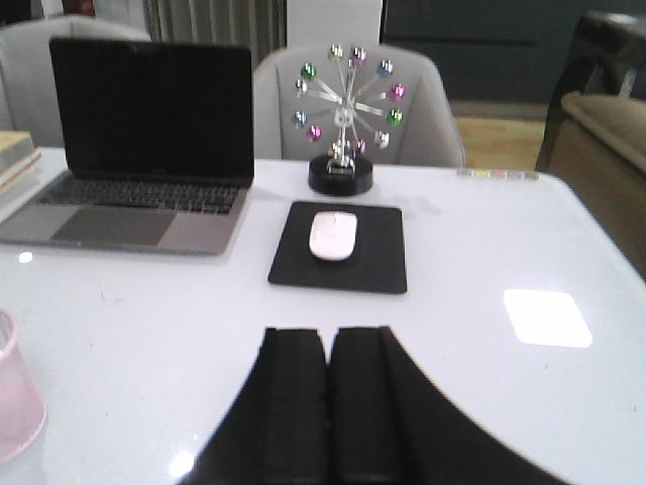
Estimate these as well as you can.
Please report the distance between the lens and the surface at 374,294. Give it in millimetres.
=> ~576 mm
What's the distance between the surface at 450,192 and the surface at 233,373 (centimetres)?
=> ~48 cm
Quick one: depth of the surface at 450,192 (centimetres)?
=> ~80 cm
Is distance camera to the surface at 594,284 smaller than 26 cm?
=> no
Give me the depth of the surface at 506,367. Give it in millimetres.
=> ~492 mm
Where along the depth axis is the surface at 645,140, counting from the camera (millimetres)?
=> ~1244 mm
